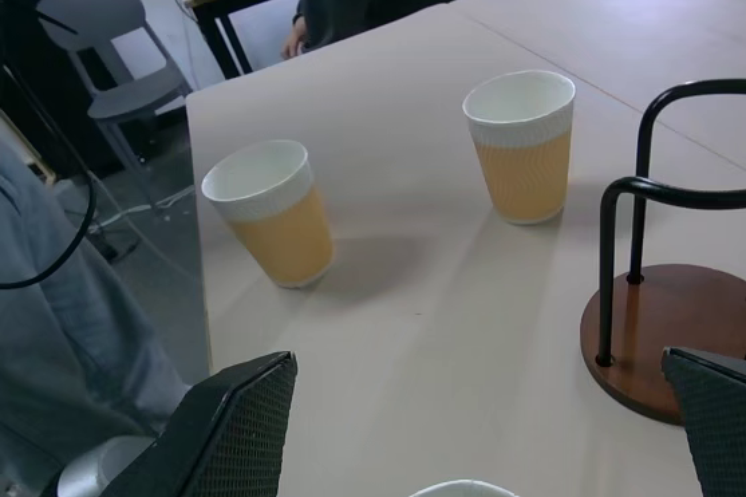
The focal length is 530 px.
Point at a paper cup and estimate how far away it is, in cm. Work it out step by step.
Pixel: (518, 107)
Opposite edges: (519, 73), (519, 223)
Apparent size = 223 − 73 = 150 px
Actual size ≈ 10.2 cm
Distance from the camera = focal length × actual size / apparent size = 530 × 10.2 / 150 = 36.0 cm
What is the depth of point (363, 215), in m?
0.434
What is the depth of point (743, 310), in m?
0.278
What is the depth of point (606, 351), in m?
0.268
